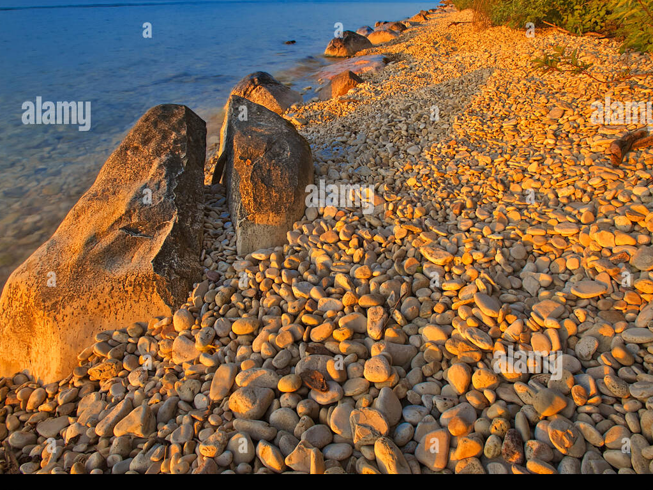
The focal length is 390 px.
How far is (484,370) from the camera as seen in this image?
226 cm

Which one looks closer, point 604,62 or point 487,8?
point 604,62

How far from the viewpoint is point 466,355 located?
7.94 ft

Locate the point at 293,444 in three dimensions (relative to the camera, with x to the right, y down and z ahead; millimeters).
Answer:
(-173, 1056, 2120)

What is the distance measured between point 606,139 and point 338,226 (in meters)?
3.01

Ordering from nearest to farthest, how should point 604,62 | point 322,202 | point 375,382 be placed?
point 375,382 < point 322,202 < point 604,62

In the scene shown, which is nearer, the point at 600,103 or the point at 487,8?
the point at 600,103

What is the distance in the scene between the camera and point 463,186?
407cm

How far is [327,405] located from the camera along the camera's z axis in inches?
90.9

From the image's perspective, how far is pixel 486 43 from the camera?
11.1 meters

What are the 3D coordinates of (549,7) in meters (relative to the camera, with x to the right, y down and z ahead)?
(5.22, -5.56, 8.62)

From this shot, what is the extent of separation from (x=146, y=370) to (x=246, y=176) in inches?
75.9

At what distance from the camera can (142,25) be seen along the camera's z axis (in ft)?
102

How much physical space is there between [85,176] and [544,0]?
34.2ft

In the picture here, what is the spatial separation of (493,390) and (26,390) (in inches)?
129

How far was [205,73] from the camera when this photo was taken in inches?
597

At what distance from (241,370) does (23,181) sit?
6506mm

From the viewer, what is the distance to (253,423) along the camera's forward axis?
2.20 metres

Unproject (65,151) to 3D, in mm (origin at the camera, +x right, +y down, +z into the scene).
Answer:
(-5305, -1925, 7983)

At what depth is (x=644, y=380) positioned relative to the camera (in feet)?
6.81

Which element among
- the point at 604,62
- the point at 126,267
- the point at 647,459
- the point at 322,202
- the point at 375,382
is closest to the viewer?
the point at 647,459

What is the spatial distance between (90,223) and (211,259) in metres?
1.09

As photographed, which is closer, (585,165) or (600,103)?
(585,165)
